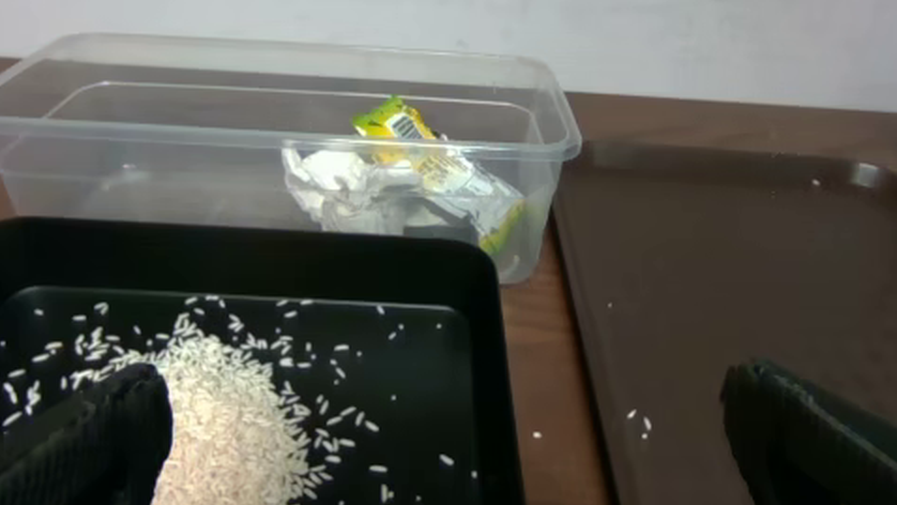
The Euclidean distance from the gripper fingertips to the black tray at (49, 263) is 12in.
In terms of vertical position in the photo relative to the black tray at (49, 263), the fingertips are further down.
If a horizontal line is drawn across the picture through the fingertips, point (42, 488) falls below it.
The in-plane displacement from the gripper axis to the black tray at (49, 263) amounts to 8in to the left and 5in down.
